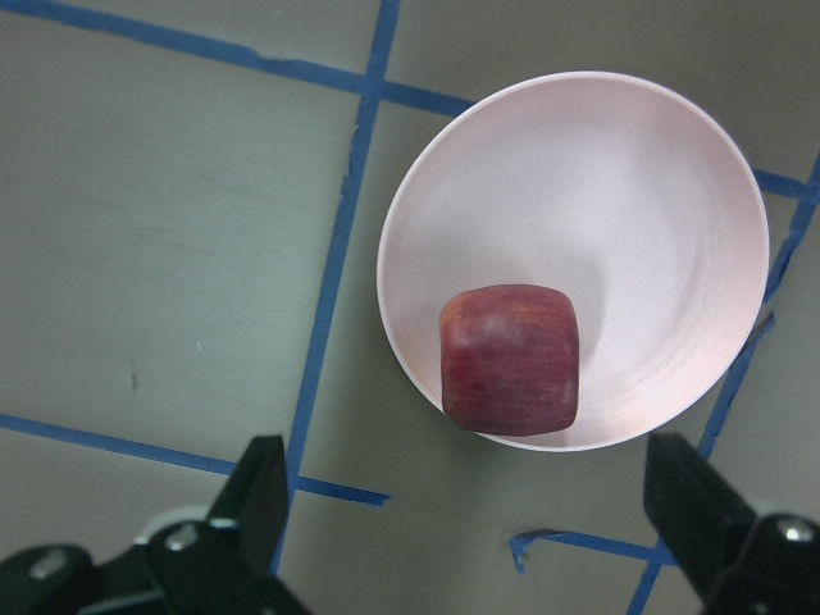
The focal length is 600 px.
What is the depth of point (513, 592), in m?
0.39
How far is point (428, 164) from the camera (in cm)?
29.5
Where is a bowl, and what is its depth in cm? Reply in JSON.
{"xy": [587, 185], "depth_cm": 31.5}
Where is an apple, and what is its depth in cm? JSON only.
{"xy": [508, 333], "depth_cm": 26.6}
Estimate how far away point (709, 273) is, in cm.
32.1
